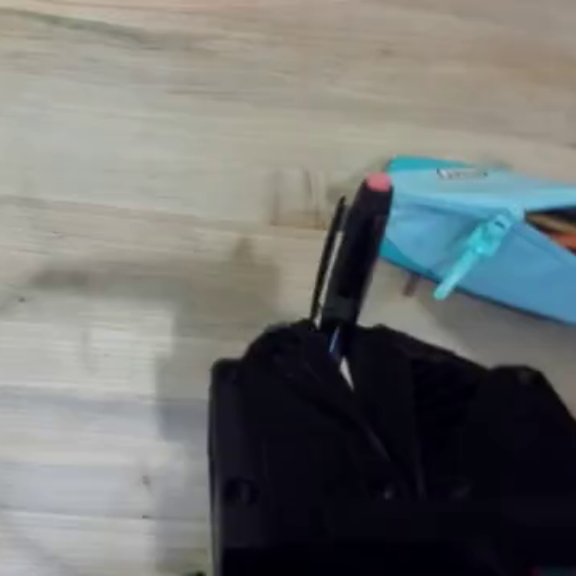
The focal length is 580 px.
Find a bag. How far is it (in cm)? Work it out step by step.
Position in the image: (549, 269)
Edges: (531, 311), (555, 182)
Span in pixels = √((555 - 531)² + (311 - 182)²) = 131 px
Physical span ≈ 9.2 cm
Distance = focal length × physical span / span in pixels = 580 × 9.2 / 131 = 40.7 cm
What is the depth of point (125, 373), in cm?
43.3
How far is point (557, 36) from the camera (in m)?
0.468
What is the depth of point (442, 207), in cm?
38.0
